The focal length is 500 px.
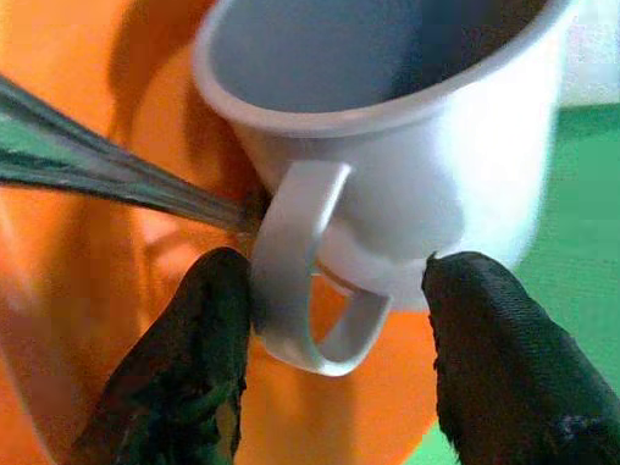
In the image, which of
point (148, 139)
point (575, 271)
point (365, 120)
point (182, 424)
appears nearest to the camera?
point (182, 424)

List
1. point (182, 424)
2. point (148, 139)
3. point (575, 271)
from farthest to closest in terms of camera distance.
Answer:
point (575, 271), point (148, 139), point (182, 424)

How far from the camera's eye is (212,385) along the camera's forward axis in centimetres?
6.6

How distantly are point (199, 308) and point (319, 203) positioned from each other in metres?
0.028

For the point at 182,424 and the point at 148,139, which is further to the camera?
the point at 148,139

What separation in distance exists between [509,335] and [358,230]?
1.84 inches

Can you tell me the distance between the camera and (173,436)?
0.061 m

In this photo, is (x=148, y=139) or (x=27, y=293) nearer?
(x=27, y=293)

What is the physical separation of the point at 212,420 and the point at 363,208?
5.3cm

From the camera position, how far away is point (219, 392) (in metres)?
0.067

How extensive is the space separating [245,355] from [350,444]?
68 mm

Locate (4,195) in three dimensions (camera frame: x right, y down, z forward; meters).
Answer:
(-0.045, -0.005, 0.072)

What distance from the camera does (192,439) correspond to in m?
0.062

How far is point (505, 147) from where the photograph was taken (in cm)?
9.6

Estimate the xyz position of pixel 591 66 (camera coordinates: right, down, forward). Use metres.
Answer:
(0.133, -0.079, 0.236)

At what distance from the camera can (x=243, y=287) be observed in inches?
3.58

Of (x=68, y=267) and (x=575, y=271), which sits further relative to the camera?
(x=575, y=271)

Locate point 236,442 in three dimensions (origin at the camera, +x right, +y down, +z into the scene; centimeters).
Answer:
(-1.1, 3.1, 7.3)

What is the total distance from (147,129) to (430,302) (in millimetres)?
77

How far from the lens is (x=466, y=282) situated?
8.2 centimetres

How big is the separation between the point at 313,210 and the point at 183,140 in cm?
5.5

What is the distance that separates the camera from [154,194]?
3.09 inches

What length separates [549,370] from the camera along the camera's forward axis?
0.201 ft
